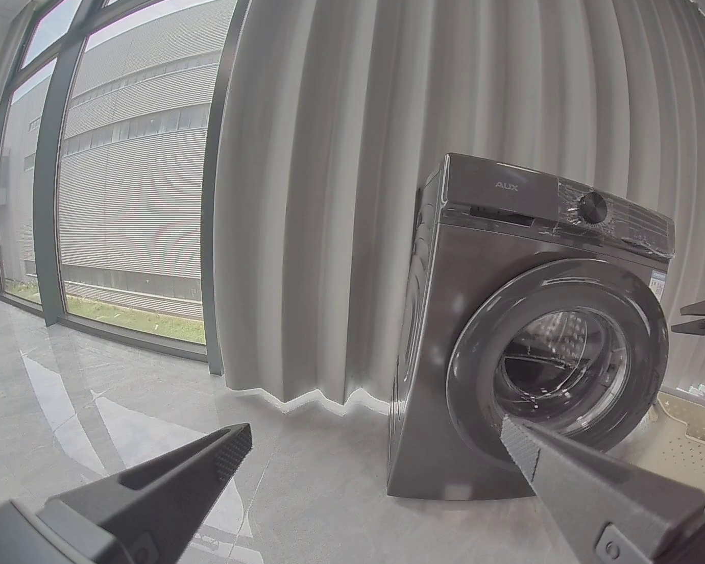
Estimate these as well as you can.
| depth reading for the machine at (534,311) | 435 mm |
| farther target (the spot at (493,335), the spot at (281,227)) | the spot at (281,227) |
| the spot at (341,162) observed depth | 791 mm |
| distance between the machine at (534,311) and the spot at (340,490) | 677 mm |
